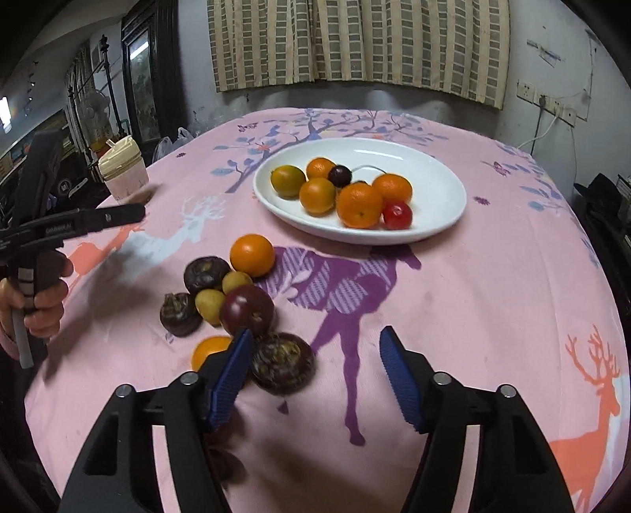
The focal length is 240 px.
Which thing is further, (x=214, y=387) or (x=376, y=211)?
(x=376, y=211)

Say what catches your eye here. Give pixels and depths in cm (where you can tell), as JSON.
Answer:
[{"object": "purple plum", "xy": [247, 310], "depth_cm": 14.8}, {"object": "white oval plate", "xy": [434, 186], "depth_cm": 27.8}, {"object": "cream lid", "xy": [121, 155]}]

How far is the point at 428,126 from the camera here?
19.82 inches

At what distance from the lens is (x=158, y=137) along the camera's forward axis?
122.2cm

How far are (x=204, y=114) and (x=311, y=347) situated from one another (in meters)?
1.698

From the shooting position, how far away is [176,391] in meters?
0.063

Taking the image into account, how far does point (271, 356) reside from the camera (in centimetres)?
13.5

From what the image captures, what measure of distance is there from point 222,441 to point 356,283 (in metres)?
0.152

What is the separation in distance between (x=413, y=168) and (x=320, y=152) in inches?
5.58

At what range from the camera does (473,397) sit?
6.4cm

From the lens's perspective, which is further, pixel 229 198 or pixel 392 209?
pixel 229 198

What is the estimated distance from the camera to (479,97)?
0.591 meters

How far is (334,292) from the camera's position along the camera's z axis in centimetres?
18.6

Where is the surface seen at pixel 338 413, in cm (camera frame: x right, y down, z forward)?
(1.3, 8.7, 12.7)

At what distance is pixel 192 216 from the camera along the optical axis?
11.19 inches

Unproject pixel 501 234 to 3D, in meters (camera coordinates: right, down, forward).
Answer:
(0.214, -0.040, 0.220)

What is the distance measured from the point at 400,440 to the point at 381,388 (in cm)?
3.7

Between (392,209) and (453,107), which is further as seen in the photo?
(453,107)
